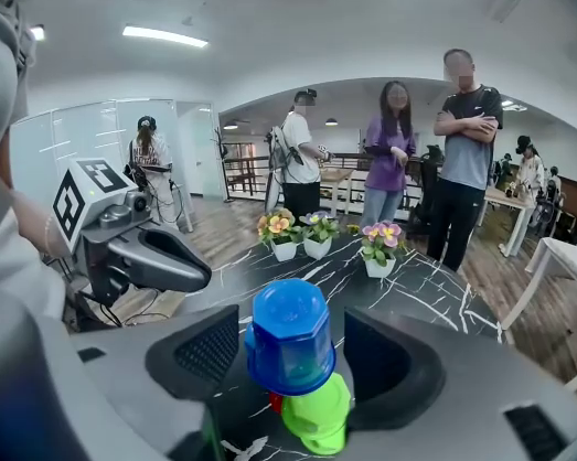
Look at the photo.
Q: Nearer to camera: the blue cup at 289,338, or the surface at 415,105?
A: The blue cup at 289,338.
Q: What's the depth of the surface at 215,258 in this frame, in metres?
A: About 1.803 m.
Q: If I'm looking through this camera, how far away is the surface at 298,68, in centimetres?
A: About 195.9 cm.
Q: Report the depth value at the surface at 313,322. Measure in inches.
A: About 3.4 in.
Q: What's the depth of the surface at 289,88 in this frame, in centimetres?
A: About 219.5 cm.
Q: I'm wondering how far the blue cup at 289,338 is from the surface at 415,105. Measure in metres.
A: About 4.120 m.
